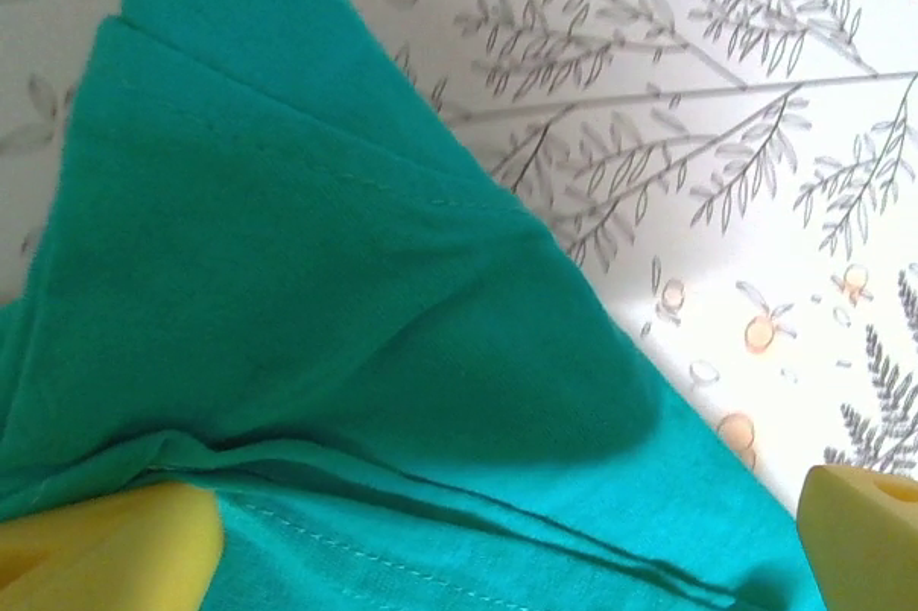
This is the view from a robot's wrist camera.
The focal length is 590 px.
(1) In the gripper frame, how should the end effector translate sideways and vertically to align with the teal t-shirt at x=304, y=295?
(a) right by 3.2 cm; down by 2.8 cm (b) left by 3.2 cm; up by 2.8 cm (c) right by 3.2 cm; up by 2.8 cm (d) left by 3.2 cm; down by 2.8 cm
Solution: b
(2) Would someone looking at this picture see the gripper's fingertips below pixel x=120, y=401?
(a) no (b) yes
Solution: b
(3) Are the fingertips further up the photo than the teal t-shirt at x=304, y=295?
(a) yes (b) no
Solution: b
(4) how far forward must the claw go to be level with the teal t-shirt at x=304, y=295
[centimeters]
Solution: 1.5 cm.
